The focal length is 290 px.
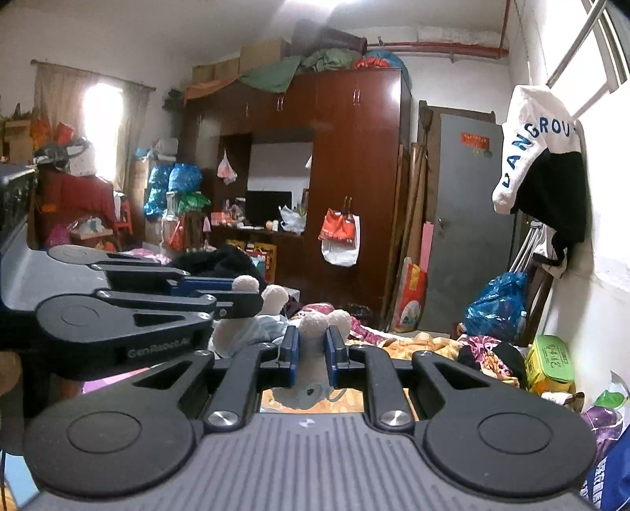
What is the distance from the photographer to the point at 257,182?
10.914 feet

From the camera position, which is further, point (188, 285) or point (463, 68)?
point (463, 68)

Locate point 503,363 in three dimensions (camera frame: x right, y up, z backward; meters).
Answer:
(0.730, -0.384, -0.901)

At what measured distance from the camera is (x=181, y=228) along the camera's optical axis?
2.824 meters

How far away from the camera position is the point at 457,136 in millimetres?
2172

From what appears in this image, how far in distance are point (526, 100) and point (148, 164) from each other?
352.5 cm

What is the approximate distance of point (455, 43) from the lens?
204.5cm

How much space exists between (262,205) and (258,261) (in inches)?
27.51

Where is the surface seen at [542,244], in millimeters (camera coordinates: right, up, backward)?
(1052, 85, -1037)

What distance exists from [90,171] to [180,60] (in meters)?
2.155

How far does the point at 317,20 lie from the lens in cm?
238.6

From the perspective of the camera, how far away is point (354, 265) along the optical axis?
2.464 meters

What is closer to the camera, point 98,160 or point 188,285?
point 188,285

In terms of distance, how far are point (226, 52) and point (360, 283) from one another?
3458 mm

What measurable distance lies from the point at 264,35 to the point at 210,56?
93.0 cm

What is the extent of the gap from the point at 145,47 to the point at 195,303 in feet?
13.982

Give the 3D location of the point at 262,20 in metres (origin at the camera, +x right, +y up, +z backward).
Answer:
(-0.552, 2.719, -2.422)

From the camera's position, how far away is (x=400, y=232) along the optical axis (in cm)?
243.8

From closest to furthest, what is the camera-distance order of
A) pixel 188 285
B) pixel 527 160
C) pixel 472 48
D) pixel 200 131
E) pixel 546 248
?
pixel 188 285 < pixel 527 160 < pixel 546 248 < pixel 472 48 < pixel 200 131

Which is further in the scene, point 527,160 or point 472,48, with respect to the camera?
point 472,48

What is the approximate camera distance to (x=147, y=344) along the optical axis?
0.347 ft

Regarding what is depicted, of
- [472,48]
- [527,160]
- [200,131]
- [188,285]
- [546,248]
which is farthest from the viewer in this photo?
[200,131]

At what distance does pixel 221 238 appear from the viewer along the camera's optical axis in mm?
3064
